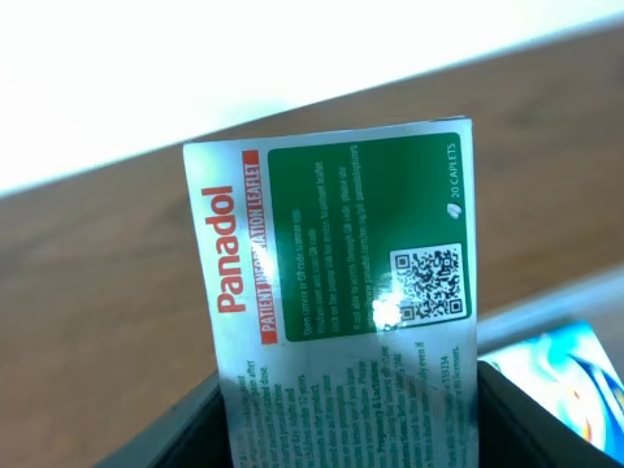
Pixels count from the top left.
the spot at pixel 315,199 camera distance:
7 centimetres
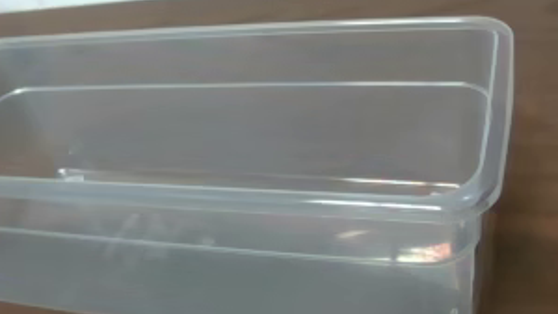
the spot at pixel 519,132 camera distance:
35 centimetres
